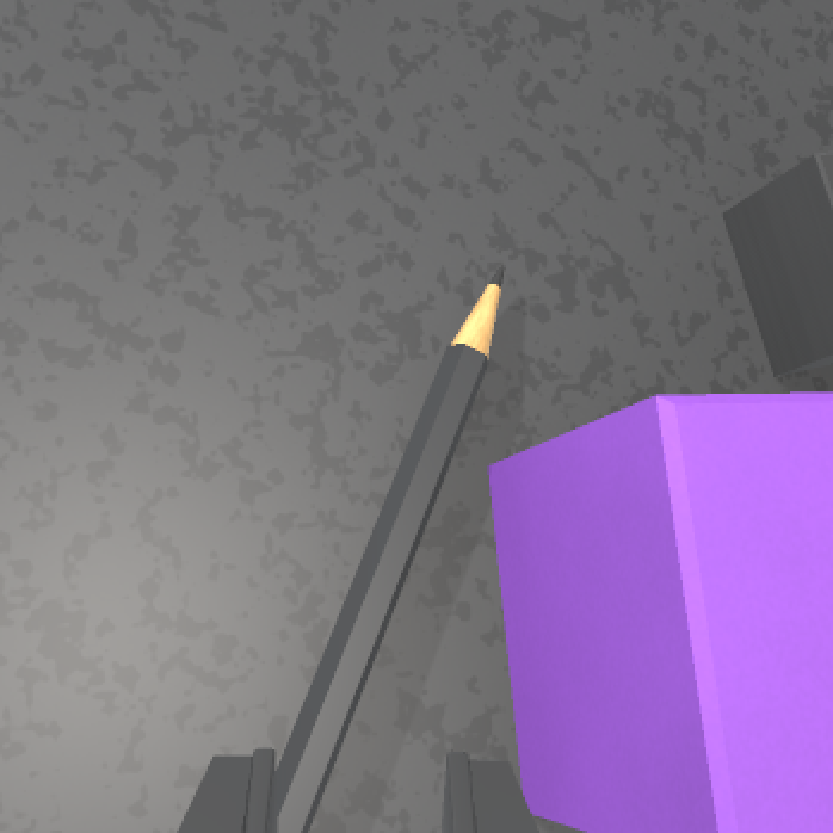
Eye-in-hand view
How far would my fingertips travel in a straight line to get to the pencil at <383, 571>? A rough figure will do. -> Approx. 0.04m
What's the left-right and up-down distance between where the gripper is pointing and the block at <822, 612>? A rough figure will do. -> Right by 0.05m, up by 0.01m
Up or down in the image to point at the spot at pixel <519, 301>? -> Up
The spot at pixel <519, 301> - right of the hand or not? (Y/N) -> Y
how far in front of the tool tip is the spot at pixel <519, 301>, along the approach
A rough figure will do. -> Approx. 0.08m
